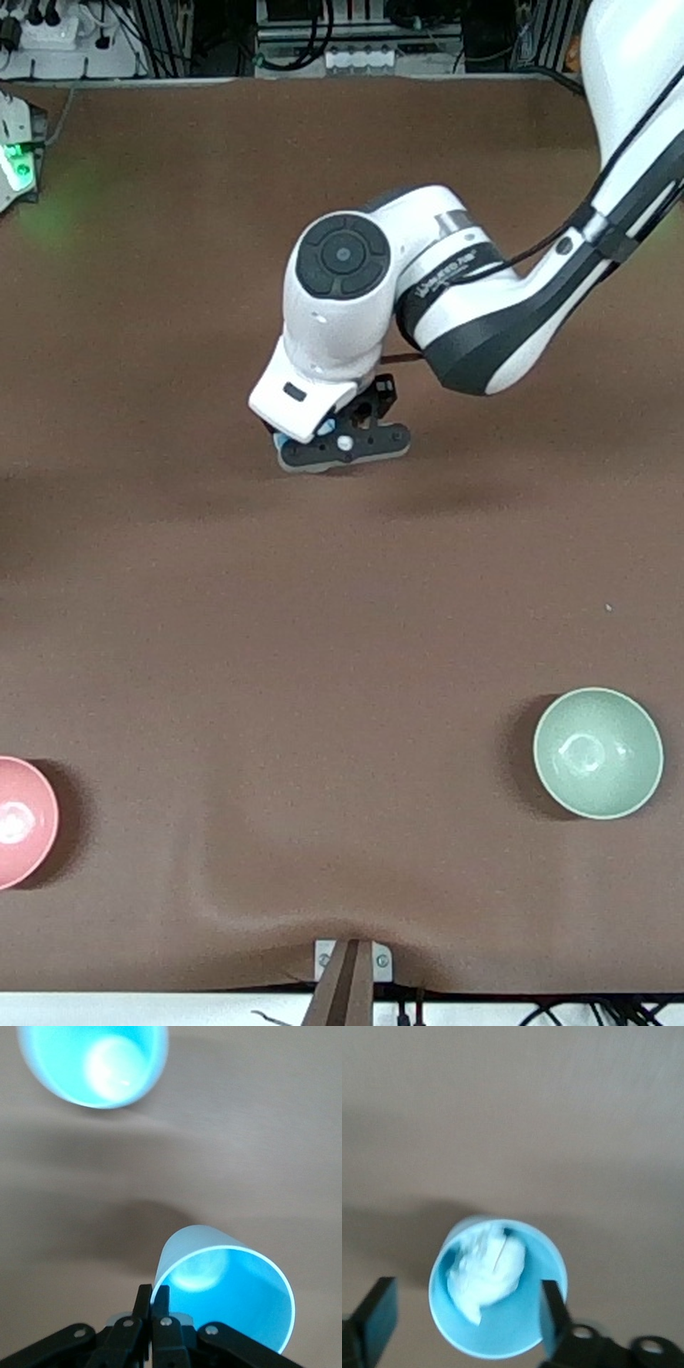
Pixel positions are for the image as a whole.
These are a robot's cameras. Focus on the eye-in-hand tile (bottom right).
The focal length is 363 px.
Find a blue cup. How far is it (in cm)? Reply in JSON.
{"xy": [511, 1324], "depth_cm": 23.2}
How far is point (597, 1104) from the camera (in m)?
0.26
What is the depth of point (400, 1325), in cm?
28.5
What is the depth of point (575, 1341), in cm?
10.8
